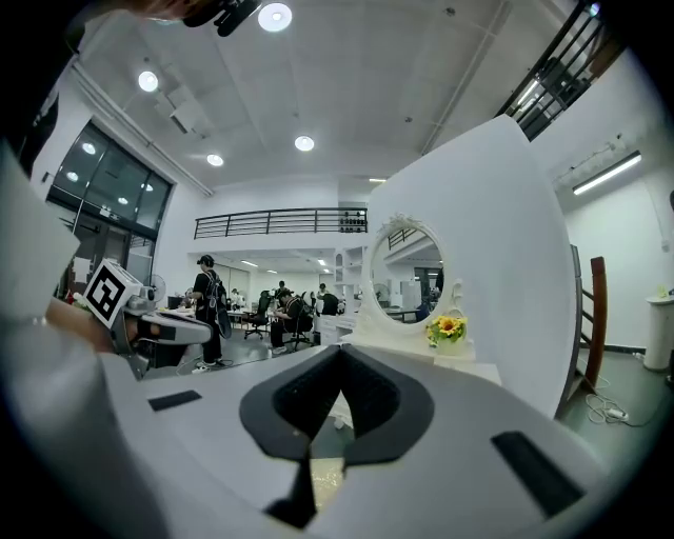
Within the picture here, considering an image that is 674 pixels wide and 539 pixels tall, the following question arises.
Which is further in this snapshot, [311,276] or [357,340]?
[311,276]

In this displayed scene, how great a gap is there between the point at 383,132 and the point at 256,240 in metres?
5.031

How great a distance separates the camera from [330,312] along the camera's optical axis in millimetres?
2586

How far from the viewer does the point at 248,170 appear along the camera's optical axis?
463.9 cm

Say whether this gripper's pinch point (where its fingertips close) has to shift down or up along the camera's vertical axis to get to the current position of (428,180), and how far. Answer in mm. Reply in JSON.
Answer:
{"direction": "up", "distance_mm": 859}

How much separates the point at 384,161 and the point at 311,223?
10.671 ft

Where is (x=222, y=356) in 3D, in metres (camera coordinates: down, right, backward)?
(1.489, -1.966, -2.128)

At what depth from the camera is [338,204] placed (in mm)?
4904

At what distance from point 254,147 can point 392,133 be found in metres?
4.287

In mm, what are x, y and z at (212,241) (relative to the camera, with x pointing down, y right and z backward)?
(-859, -4193, -4406)

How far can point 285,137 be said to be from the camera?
151.64 inches

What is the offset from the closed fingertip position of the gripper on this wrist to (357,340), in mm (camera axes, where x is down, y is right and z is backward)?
(378, 111, -787)

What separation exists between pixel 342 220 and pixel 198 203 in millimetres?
5650

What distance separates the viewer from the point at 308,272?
5.621 metres

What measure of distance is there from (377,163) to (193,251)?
22.729ft

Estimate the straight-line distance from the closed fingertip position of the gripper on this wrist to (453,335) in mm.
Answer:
694

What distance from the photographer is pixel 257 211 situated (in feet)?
15.345

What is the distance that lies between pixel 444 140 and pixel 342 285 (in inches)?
220.87

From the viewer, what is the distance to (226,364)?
1.897m

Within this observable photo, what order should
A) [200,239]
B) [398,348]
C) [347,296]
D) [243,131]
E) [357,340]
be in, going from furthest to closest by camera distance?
1. [200,239]
2. [243,131]
3. [347,296]
4. [357,340]
5. [398,348]

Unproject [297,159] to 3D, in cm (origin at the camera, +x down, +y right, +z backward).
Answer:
(-353.0, -138.3, -454.4)

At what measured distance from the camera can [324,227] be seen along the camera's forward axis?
457.9cm

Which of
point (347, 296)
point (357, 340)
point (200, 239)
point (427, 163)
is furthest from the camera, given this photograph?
point (200, 239)

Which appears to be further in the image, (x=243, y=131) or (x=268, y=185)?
(x=268, y=185)

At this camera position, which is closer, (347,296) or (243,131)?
(347,296)

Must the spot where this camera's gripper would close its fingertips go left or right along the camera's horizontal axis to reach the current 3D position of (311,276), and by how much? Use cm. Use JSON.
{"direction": "left", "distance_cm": 99.5}

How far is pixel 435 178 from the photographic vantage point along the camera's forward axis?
1.152 meters
